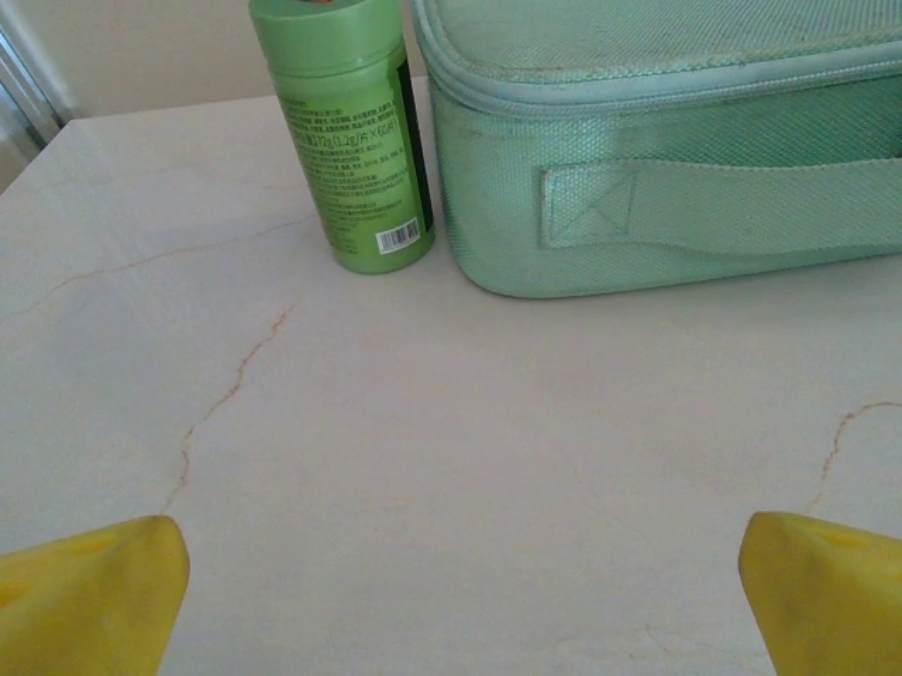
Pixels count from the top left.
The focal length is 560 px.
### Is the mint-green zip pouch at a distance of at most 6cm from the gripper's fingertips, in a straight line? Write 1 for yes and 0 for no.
0

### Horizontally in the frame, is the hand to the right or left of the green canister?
right

